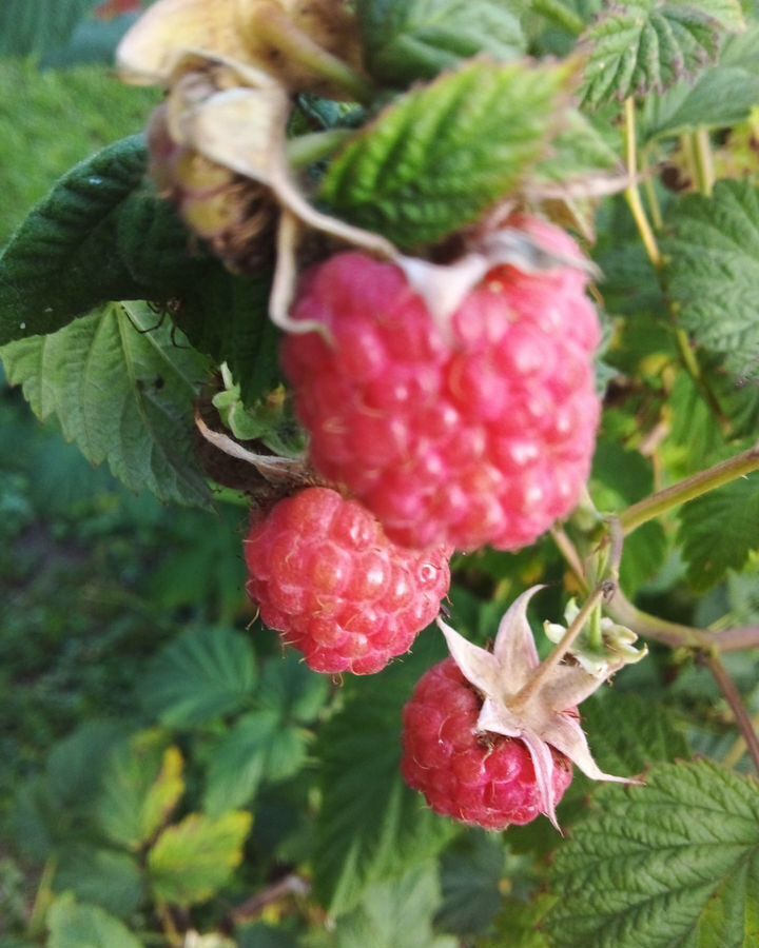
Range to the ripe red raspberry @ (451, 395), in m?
0.086 metres.

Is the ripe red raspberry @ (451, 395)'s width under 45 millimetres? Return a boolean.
True

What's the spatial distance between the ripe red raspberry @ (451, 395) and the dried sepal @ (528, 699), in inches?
Approximately 1.7 inches.

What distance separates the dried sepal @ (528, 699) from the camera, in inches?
It's roughly 4.8 inches from the lens.

